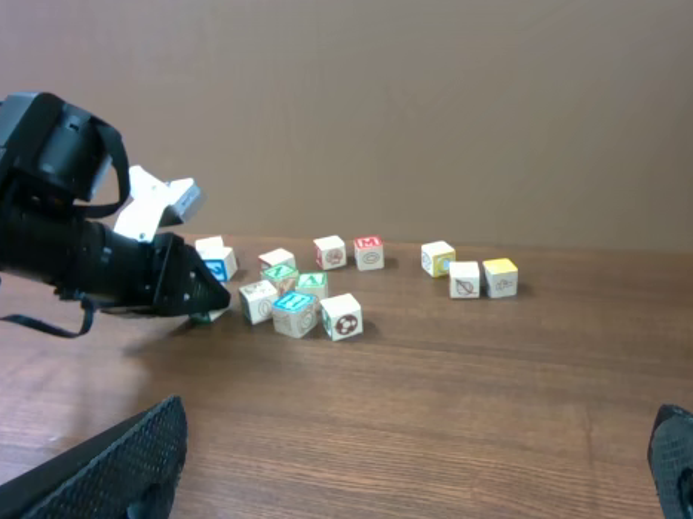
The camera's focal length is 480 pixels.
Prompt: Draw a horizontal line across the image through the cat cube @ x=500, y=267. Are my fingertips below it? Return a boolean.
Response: true

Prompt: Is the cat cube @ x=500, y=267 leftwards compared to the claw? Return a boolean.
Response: false

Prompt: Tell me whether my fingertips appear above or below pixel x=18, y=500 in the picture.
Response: above

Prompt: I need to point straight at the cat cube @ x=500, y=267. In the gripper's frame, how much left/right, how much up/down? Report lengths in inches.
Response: right by 3.3 in and down by 6.1 in

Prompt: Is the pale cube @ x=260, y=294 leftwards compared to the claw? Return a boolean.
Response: true

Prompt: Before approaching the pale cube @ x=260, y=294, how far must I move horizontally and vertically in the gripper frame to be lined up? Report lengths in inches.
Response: left by 6.1 in and down by 6.4 in

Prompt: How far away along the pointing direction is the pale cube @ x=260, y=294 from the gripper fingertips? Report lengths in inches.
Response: roughly 13.2 in

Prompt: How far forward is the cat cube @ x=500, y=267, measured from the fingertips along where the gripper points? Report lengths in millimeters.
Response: roughly 384 mm

